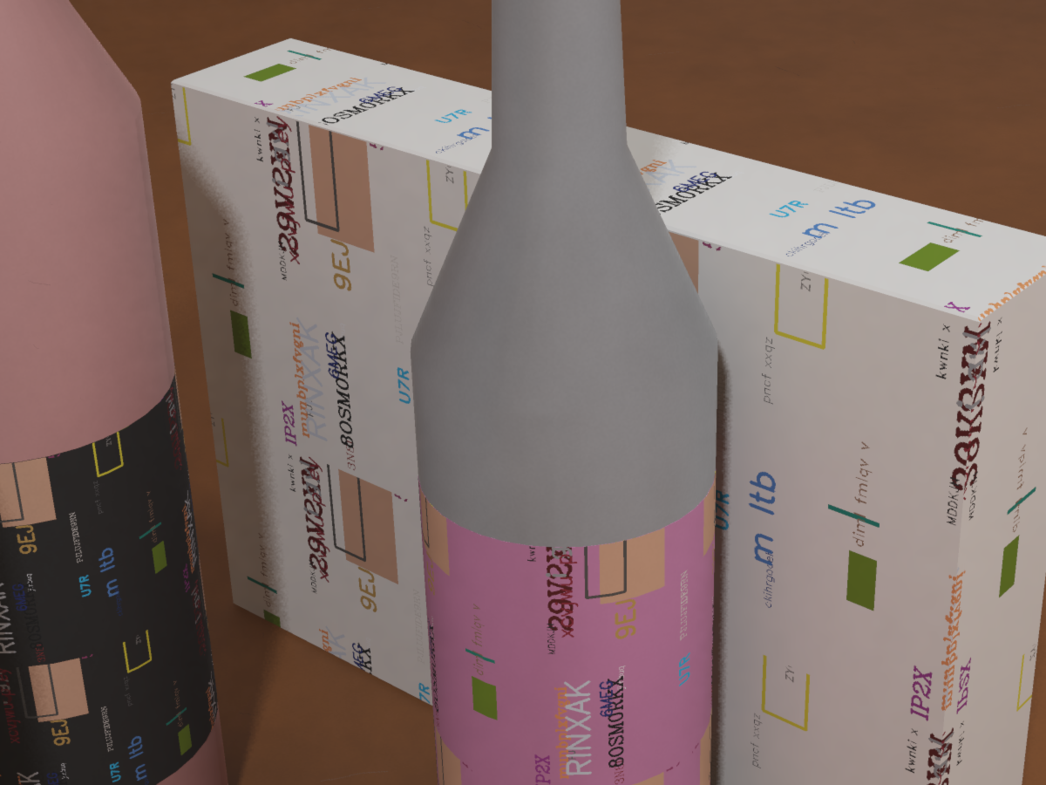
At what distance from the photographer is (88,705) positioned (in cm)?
54.6

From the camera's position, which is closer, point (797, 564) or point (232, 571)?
point (797, 564)

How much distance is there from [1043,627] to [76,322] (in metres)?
0.37

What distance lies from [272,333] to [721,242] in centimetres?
19.3

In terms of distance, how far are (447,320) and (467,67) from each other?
0.80 meters

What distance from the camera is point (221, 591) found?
28.70 inches

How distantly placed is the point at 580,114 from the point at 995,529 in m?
0.16

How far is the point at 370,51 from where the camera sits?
50.20 inches

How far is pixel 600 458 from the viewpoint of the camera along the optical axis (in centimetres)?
46.1

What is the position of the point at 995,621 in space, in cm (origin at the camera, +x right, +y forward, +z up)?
(12.5, 52.3, -6.1)

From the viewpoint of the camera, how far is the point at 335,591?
67.5 cm

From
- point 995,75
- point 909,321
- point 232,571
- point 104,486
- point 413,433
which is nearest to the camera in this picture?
point 909,321

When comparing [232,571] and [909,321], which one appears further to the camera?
[232,571]

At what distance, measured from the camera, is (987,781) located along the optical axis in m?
0.55

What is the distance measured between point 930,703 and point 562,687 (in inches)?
3.93

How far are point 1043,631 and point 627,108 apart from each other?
552 millimetres

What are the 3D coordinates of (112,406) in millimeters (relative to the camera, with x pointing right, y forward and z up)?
(-107, 515, -4)

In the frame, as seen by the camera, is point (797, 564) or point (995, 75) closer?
point (797, 564)

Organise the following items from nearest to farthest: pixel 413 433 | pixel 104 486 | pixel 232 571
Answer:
pixel 104 486
pixel 413 433
pixel 232 571

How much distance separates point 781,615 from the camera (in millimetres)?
539

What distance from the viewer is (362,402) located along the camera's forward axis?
0.62 metres

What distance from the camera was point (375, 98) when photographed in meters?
0.60

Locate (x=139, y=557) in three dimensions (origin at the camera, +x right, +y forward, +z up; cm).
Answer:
(-10.5, 53.8, -4.5)
